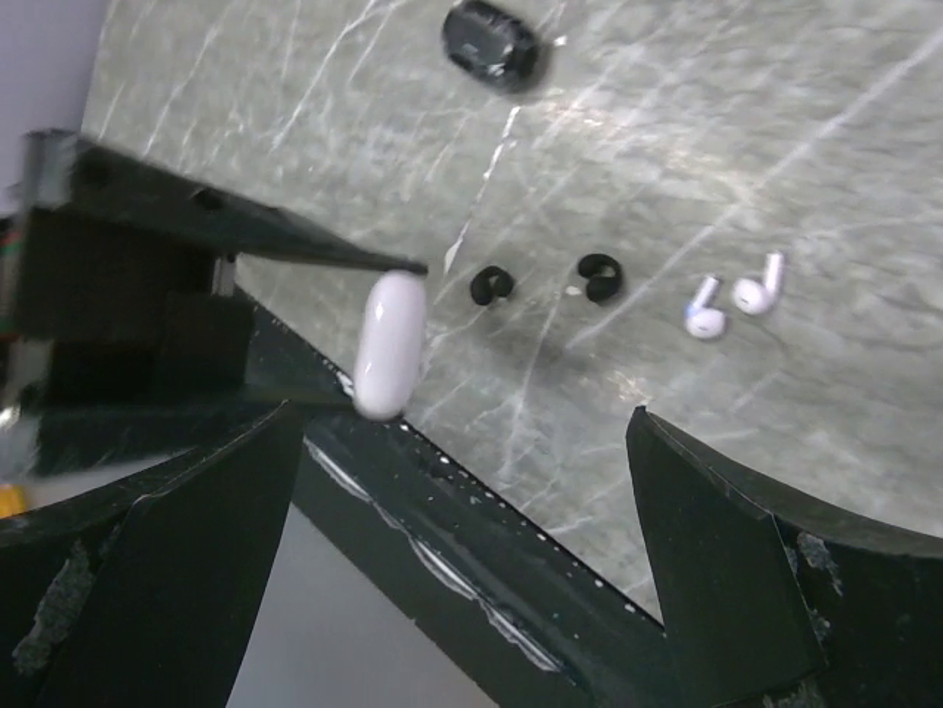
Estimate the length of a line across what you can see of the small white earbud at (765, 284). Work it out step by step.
Actual size ~ 2.6 cm
Edge pixels: (737, 308), (782, 271)
Apparent size = sqrt((782 - 737)**2 + (308 - 271)**2) = 58 px
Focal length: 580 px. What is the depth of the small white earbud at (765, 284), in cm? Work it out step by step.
Depth = focal length * actual size / apparent size = 580 * 2.6 / 58 = 26.0 cm
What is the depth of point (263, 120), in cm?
46.3
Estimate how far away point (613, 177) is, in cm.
31.6
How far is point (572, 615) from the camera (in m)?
0.338
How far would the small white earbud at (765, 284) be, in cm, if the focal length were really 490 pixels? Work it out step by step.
Depth = focal length * actual size / apparent size = 490 * 2.6 / 58 = 22.0 cm
